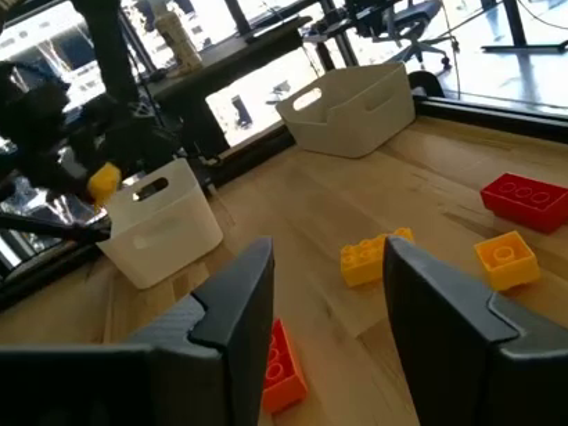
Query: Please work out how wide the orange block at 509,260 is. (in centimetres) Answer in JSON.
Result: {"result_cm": 3.2}
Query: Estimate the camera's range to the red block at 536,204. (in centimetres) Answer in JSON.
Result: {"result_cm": 33.7}
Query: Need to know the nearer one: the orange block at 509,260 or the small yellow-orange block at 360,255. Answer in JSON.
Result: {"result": "orange block"}
